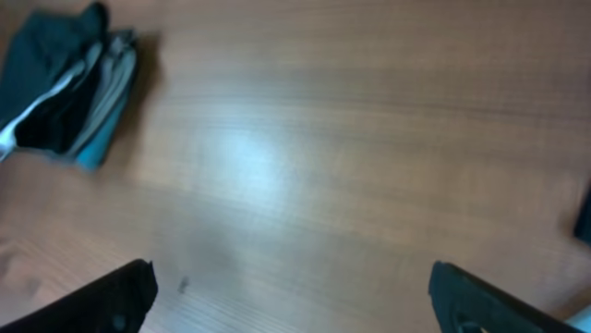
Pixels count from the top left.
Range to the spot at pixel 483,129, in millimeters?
Roughly 305 mm.

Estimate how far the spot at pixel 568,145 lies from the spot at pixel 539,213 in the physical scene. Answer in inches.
Roughly 2.7 in.

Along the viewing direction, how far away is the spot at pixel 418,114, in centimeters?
Roughly 33.5 cm.

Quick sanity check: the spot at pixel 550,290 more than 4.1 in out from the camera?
Yes.

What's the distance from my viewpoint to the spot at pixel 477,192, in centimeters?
Roughly 29.6 cm.

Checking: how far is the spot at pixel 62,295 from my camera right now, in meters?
Roughly 0.535 m.

